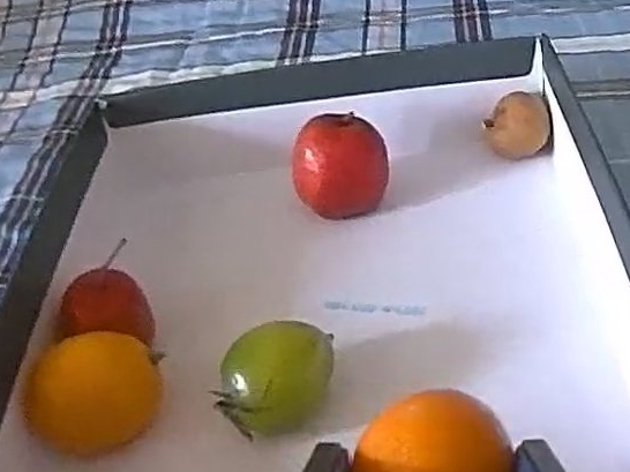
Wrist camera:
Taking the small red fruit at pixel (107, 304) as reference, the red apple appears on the right side in the photo.
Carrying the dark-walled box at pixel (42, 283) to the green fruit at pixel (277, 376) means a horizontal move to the right in the frame.
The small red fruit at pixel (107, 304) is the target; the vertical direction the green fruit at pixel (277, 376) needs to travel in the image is up.
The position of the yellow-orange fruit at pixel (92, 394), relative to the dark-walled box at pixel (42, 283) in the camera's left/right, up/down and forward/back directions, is 2.9 cm right, 2.8 cm down and 3.1 cm back.
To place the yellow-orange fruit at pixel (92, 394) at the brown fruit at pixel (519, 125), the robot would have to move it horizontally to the right in the image.
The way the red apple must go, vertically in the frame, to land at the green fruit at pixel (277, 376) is down.
